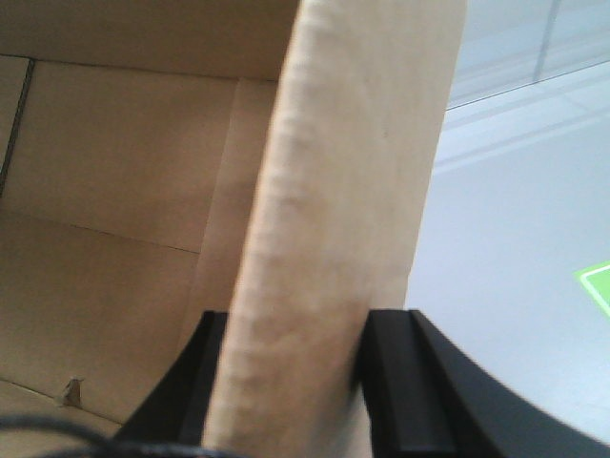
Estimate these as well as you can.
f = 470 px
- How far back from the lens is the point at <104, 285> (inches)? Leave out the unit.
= 14.5
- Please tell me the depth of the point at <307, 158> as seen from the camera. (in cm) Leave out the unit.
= 7.6
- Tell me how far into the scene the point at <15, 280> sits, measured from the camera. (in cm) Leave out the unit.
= 38.6
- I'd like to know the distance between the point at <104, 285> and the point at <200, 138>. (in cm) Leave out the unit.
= 13.7
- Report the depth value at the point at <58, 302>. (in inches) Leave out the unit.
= 14.5
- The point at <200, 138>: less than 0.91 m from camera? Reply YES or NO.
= YES
